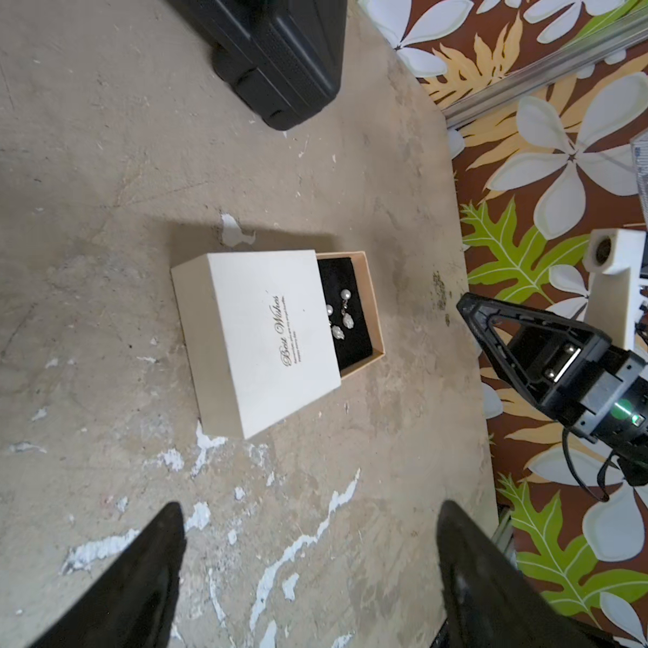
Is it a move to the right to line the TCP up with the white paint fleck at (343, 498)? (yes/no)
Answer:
Yes.
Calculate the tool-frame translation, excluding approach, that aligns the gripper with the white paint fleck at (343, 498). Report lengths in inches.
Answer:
right by 0.9; down by 6.7
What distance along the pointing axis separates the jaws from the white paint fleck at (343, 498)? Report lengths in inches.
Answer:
5.6
